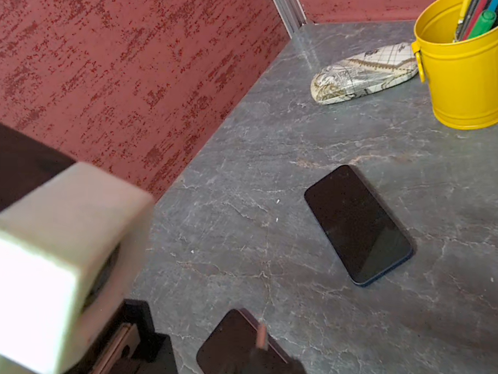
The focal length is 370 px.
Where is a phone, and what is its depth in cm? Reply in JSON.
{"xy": [369, 241], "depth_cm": 39.9}
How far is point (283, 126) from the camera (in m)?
0.609
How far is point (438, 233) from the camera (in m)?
0.377
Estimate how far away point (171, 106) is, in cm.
68.8
